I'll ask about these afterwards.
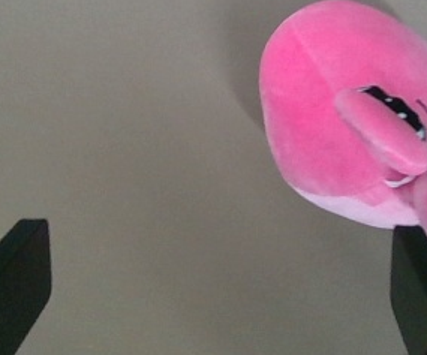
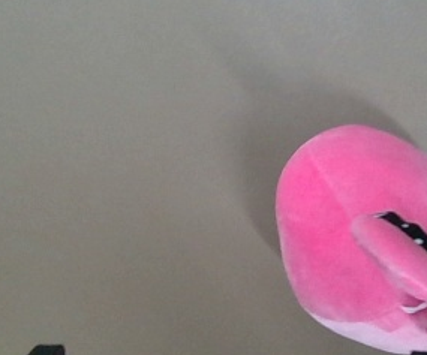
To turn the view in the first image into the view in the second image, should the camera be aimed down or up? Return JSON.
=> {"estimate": "up"}
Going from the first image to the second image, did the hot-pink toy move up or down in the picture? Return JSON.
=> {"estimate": "down"}
